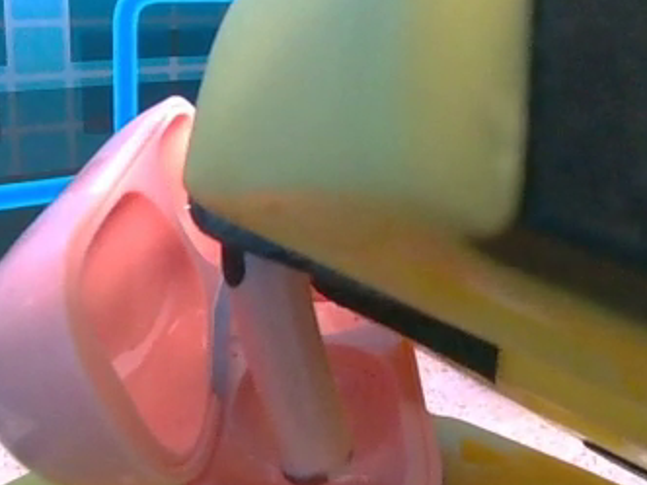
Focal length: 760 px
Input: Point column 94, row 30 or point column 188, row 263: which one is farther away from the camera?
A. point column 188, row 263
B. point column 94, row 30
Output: B
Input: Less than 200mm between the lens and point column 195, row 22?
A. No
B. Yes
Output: A
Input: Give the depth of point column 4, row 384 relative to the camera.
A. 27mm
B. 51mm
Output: B
